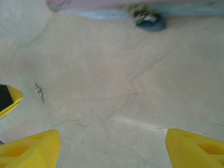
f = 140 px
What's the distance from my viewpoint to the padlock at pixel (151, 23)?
5.1 inches.
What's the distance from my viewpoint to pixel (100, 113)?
8.9 inches.
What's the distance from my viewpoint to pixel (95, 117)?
9.3 inches.
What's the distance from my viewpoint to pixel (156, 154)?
7.5 inches.
